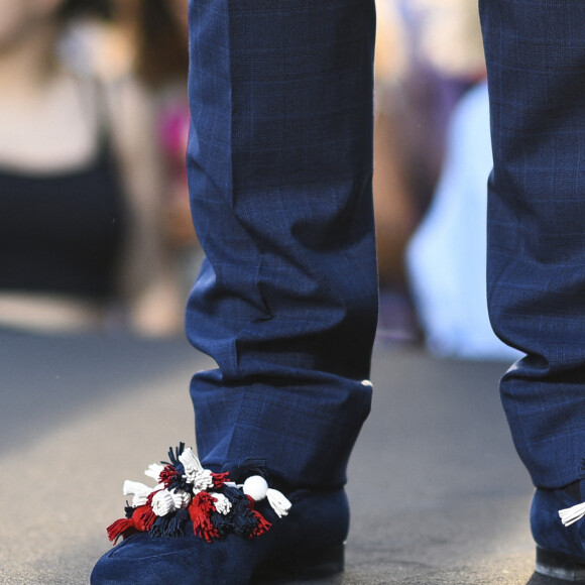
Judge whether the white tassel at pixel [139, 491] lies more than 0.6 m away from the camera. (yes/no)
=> Yes
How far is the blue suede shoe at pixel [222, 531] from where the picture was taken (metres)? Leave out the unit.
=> 1.37
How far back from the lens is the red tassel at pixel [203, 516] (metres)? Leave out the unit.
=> 1.37
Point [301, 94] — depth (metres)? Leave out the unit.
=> 1.45
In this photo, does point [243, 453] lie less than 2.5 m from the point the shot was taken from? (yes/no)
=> Yes
